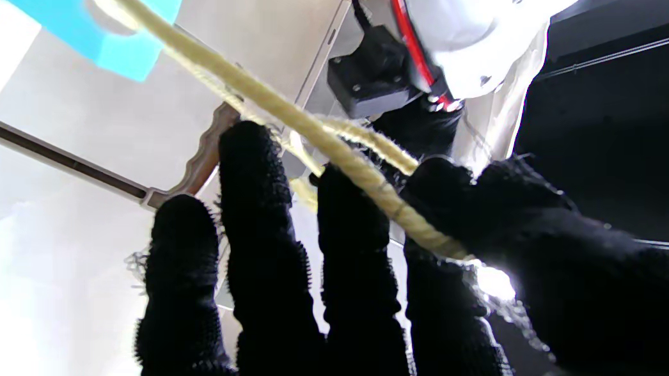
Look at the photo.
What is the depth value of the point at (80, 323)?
0.409 m
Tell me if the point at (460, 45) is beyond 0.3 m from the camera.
no
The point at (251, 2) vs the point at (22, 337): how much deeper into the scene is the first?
0.129 m
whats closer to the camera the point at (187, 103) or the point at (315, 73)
the point at (187, 103)
